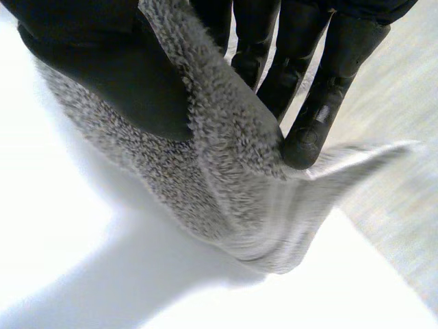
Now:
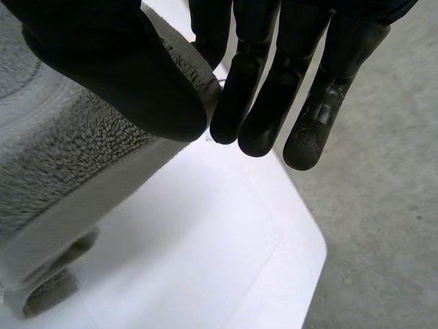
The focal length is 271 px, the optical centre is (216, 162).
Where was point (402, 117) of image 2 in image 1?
out of view
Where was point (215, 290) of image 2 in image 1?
out of view
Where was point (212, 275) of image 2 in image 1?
out of view
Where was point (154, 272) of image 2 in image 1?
out of view
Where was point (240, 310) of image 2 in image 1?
out of view
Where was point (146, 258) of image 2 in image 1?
out of view
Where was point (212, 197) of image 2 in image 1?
[305, 319]
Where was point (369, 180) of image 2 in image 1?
out of view
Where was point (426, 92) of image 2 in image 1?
out of view
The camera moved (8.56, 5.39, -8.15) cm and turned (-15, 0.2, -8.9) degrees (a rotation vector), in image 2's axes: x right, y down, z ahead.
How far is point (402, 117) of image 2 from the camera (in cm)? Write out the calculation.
Same point in image 1: out of view, so can't triangulate
Depth by eye ≈ 52.5 cm
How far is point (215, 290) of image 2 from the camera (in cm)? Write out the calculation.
Same point in image 1: out of view, so can't triangulate
Depth by eye ≈ 35.7 cm
